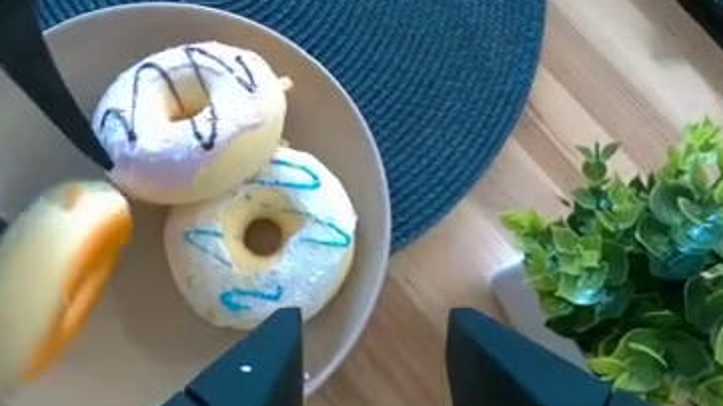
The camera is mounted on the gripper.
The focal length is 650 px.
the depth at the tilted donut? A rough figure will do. 220 millimeters.
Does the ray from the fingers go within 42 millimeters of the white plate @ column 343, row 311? No.
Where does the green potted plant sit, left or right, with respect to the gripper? Right.
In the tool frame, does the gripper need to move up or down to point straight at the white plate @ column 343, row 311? Down.
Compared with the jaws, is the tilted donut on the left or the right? Left.
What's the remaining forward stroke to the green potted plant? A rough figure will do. 95 millimeters.
